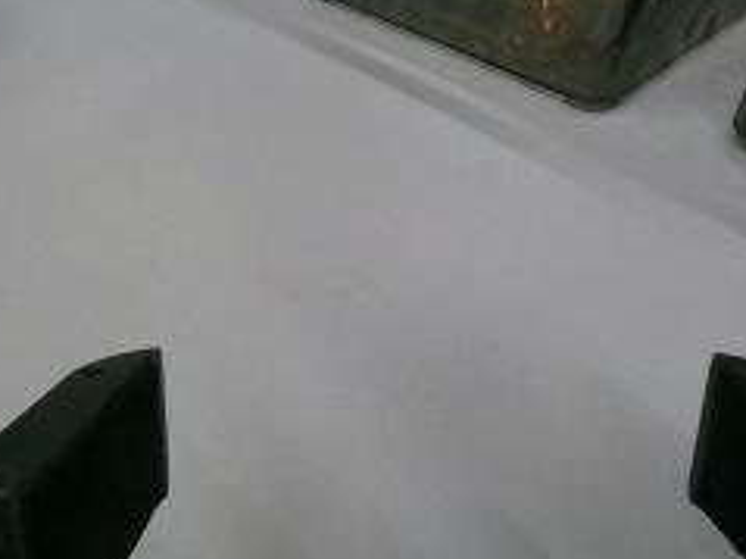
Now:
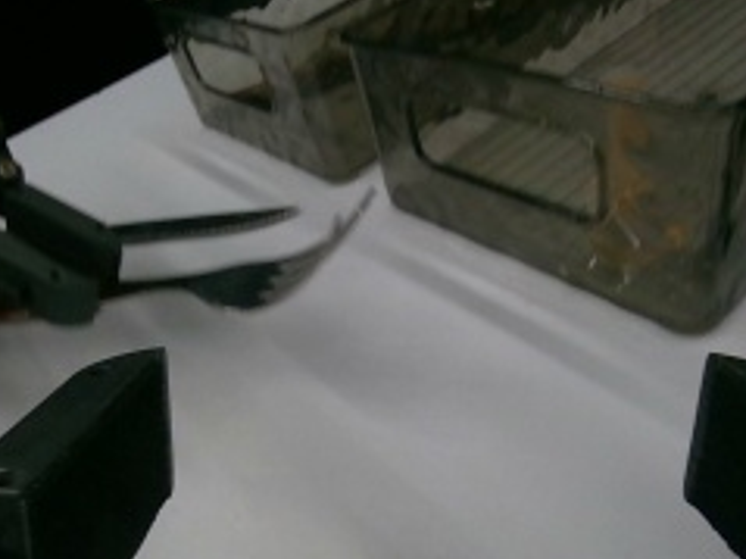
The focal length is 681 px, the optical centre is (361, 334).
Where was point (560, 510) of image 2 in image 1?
[459, 239]
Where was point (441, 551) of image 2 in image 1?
[342, 269]
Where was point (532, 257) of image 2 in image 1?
[452, 39]
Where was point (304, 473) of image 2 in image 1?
[208, 208]
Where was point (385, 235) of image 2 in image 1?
[308, 22]
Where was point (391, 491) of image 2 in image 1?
[296, 223]
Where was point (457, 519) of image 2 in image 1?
[360, 245]
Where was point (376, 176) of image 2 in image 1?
out of view
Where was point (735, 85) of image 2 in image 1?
out of view
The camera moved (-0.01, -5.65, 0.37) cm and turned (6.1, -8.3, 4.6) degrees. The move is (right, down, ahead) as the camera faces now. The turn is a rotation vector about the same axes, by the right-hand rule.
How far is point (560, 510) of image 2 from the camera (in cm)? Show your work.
In image 1: (459, 239)
Lens distortion: small
Without the rotation = (459, 239) rotated by (-6.1, 8.3, -4.6) degrees = (556, 299)
Parallax in y = 299 - 510 = -211 px
Pixels from centre = 299 - 334 = -35 px
Depth = (focal length · move down - pixels from centre · move ahead) / parallax = (681 · (-5.65) - (-35) · 0.37) / (-211) = (-3847.65 - (-12.95)) / (-211) = -3834.7 / (-211) = 18.2 cm
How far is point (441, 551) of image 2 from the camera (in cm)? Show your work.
In image 1: (342, 269)
Lens distortion: small
Without the rotation = (342, 269) rotated by (-6.1, 8.3, -4.6) degrees = (439, 339)
Parallax in y = 339 - 551 = -212 px
Pixels from centre = 339 - 334 = 5 px
Depth = (focal length · move down - pixels from centre · move ahead) / parallax = (681 · (-5.65) - 5 · 0.37) / (-212) = (-3847.65 - 1.85) / (-212) = -3849.5 / (-212) = 18.2 cm
